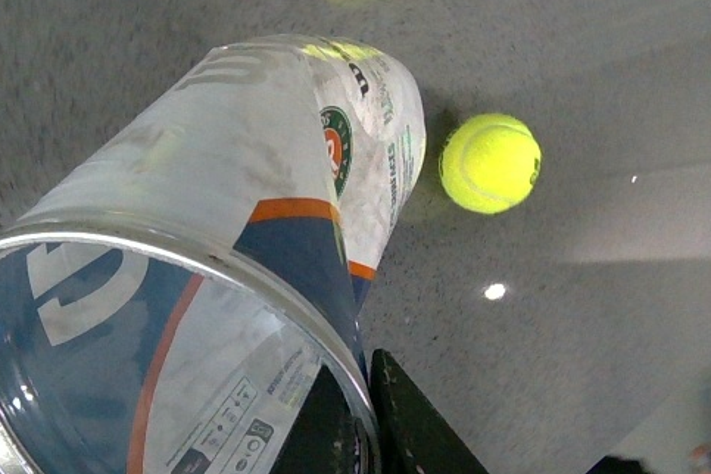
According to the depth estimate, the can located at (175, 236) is 0.081 meters from the camera.
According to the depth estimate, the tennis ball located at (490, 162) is 0.372 meters from the camera.
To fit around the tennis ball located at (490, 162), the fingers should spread 0.062 meters.
